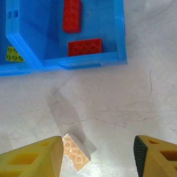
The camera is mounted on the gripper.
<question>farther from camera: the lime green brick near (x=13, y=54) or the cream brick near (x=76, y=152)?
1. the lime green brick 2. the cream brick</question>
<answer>1</answer>
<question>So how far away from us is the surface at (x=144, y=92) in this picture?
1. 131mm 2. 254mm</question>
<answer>2</answer>
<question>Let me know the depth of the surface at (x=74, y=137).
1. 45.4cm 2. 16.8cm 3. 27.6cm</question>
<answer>3</answer>
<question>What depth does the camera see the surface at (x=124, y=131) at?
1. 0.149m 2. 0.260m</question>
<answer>2</answer>
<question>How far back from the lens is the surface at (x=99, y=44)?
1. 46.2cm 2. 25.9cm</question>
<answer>2</answer>
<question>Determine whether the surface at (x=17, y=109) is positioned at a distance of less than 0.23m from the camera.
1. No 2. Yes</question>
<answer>1</answer>
